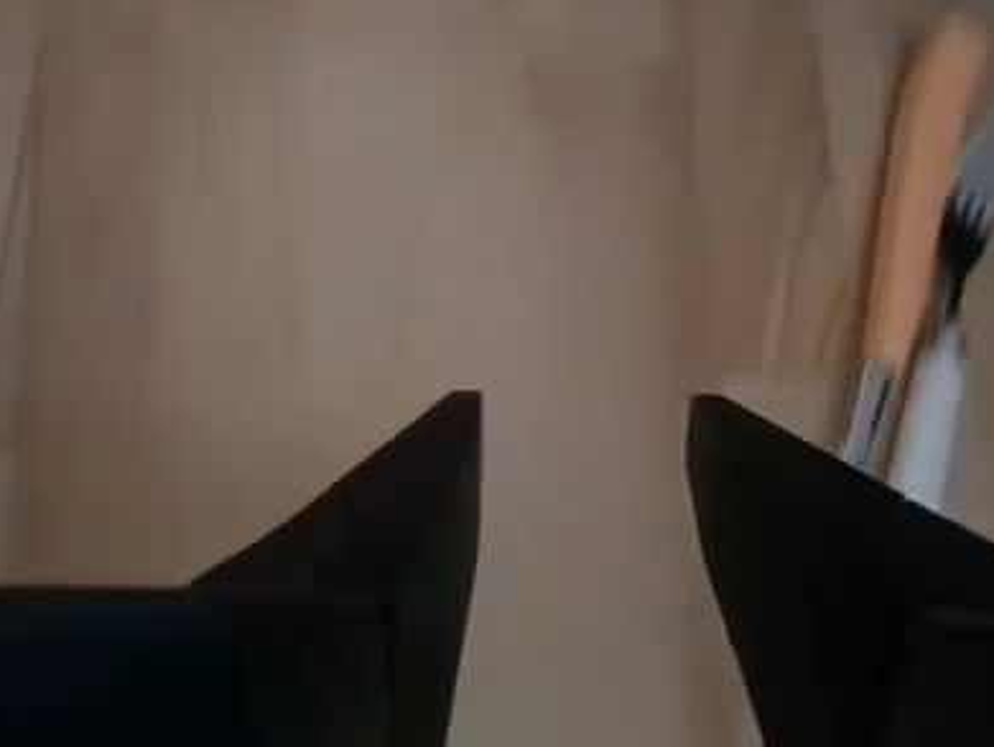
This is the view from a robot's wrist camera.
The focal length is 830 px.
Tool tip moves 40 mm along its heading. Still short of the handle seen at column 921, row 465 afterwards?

Yep

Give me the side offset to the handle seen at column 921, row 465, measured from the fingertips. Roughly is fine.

4 in to the right

